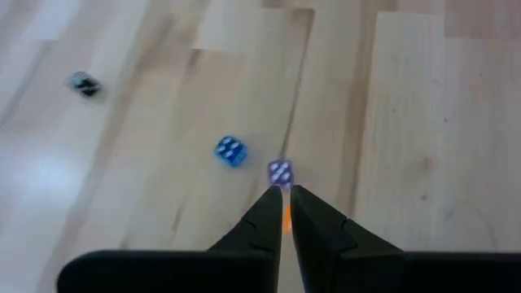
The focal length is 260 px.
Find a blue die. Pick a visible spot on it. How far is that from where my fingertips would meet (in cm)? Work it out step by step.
Where the fingertips would meet: pixel (287, 195), depth ≈ 11.0 cm
Blue die: pixel (230, 149), depth ≈ 15.4 cm
Ahead = object depth - fingertip depth = 15.4 - 11.0 = 4.4 cm
Right of the fingertips ≈ -2.9 cm
Down from the fingertips ≈ -1.9 cm
Straight-line distance = sqrt(ahead^2 + right^2 + down^2) = sqrt(4.4^2 + (-2.9)^2 + (-1.9)^2) = 5.6 cm
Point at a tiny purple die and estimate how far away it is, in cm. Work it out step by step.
Location: (279, 167)
Edge pixels: (269, 174), (292, 174)
Span in pixels = 292 - 269 = 23 px
Actual span ≈ 1.3 cm
Distance = focal length * actual span / span in pixels = 260 * 1.3 / 23 = 14.7 cm
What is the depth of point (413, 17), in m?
0.180
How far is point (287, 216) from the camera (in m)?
0.149
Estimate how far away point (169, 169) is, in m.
0.171
